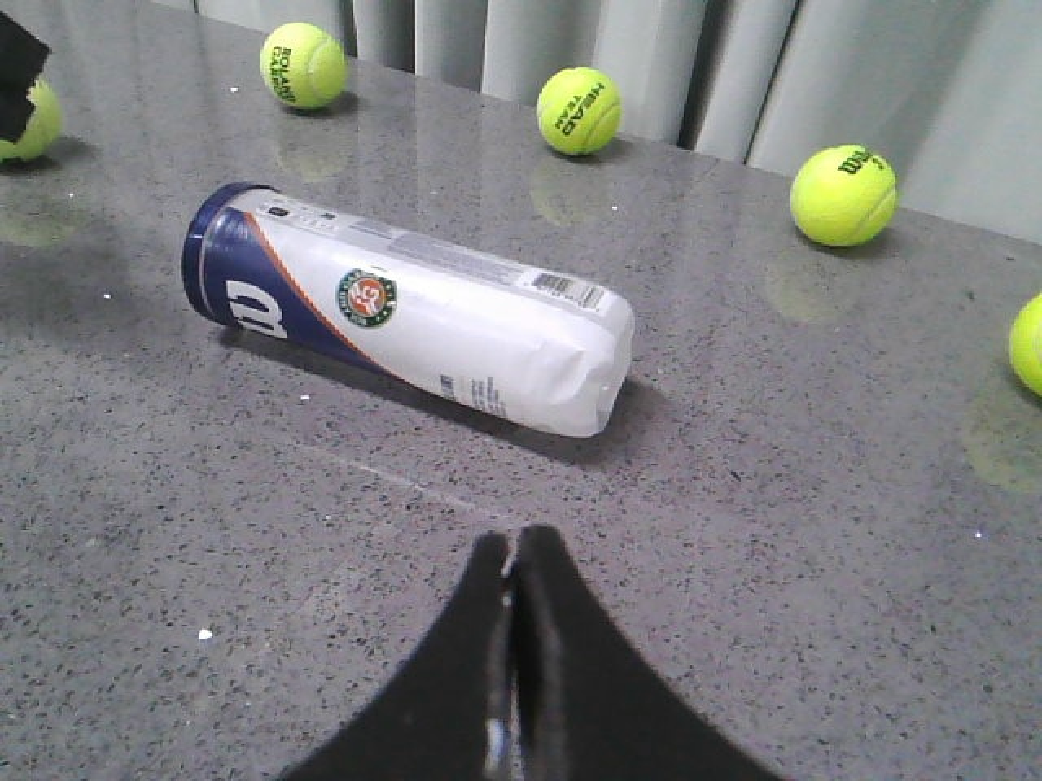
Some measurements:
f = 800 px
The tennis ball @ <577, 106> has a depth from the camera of 24.0 inches.
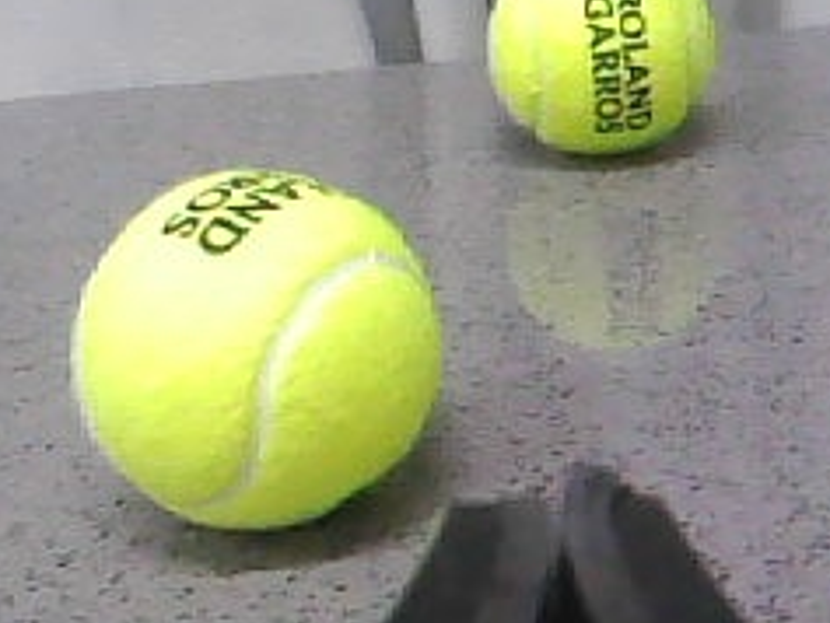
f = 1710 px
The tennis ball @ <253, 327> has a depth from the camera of 11.9 inches.
